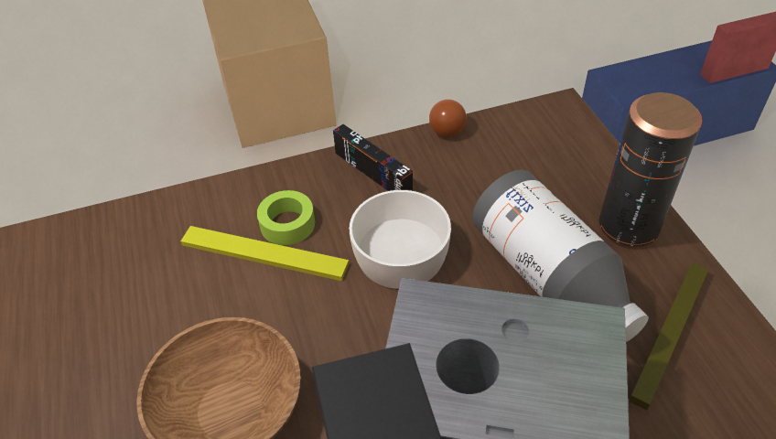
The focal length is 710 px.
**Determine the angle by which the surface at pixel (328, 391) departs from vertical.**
Approx. 90°.

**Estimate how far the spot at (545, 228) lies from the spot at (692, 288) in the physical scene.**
Approx. 14 cm.

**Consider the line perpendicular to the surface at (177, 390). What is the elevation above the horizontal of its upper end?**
Approx. 48°.

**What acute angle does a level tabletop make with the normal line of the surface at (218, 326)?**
Approx. 17°.

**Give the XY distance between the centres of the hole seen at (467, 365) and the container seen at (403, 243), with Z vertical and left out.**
Approx. 16 cm.

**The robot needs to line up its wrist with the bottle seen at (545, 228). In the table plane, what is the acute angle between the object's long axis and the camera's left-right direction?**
Approx. 59°.

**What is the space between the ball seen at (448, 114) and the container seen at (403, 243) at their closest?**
Approx. 11 cm.

